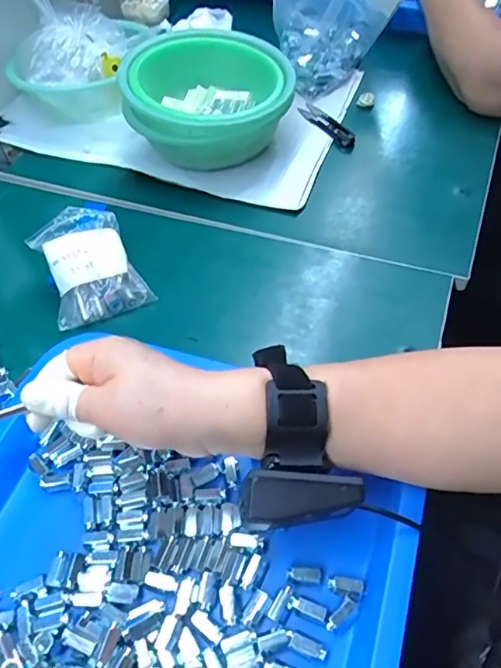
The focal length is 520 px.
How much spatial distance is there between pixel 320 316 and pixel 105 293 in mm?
194

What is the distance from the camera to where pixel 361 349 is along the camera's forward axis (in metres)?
0.44

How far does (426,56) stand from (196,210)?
398 mm

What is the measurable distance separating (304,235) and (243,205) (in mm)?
76

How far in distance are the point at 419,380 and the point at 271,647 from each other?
0.18 meters

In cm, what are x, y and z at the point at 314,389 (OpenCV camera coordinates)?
(3.7, 3.2, 30.0)

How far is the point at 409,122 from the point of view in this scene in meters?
0.64

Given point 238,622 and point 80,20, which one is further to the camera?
point 80,20

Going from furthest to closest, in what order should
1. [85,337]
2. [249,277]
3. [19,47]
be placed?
[19,47]
[249,277]
[85,337]

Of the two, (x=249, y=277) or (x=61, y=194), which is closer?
(x=249, y=277)

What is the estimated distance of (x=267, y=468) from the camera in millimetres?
297

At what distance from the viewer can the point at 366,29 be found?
26.29 inches

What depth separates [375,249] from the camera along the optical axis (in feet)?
1.65

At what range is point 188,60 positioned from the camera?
0.61 m

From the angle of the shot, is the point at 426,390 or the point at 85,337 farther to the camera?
the point at 85,337

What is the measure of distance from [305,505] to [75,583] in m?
0.16

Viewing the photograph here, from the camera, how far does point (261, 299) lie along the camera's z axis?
47.7 centimetres

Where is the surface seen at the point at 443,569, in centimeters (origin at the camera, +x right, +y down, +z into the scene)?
(16.5, 20.2, 44.4)

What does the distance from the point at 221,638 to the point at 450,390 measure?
0.20 m

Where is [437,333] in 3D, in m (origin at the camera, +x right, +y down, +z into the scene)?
(0.156, 0.000, 0.433)

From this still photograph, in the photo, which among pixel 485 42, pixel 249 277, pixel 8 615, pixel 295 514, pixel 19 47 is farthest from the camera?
pixel 19 47

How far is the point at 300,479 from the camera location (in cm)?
29.5

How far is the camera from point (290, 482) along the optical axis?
0.29 m
